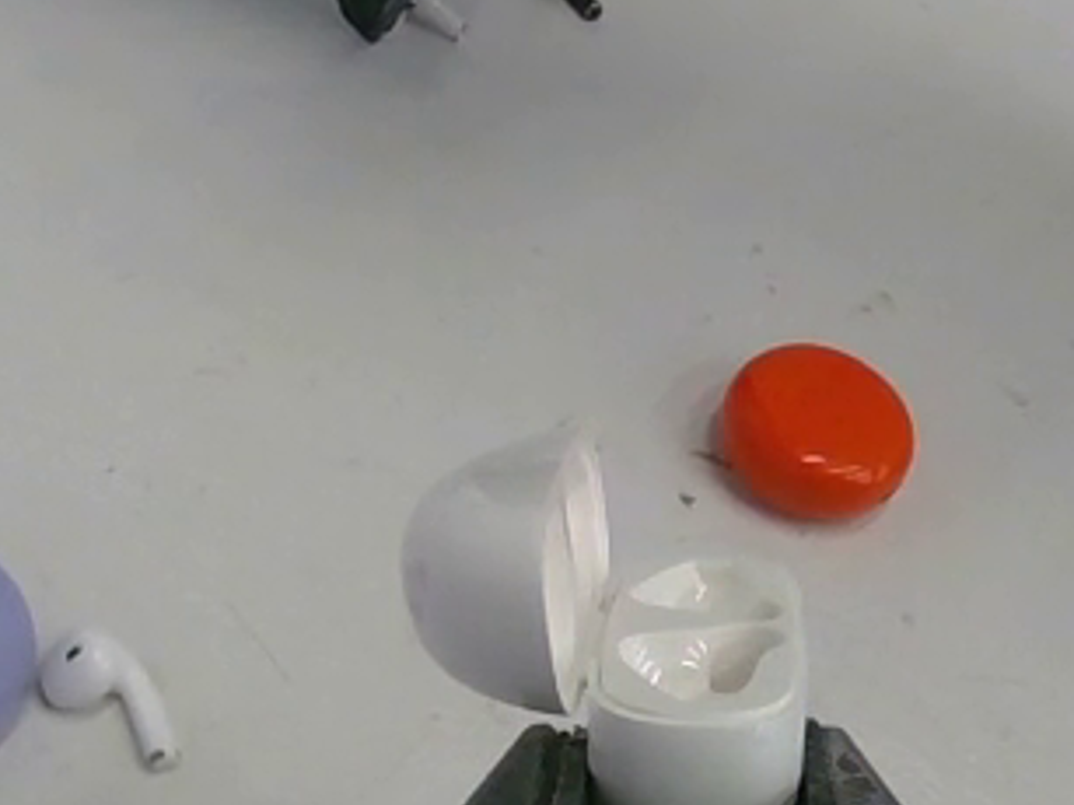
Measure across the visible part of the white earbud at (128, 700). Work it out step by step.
Real size ≈ 2.9 cm
Endpoints: (45, 650), (174, 728)
Apparent size = √((174 − 45)² + (728 − 650)²) = 151 px
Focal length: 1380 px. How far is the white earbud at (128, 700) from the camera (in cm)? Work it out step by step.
Distance = focal length × real size / apparent size = 1380 × 2.9 / 151 = 26.5 cm
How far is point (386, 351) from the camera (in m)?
0.339
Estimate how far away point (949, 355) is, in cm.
39.3
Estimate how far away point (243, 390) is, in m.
0.320
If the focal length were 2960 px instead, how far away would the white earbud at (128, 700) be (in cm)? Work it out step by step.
Distance = focal length × real size / apparent size = 2960 × 2.9 / 151 = 56.8 cm
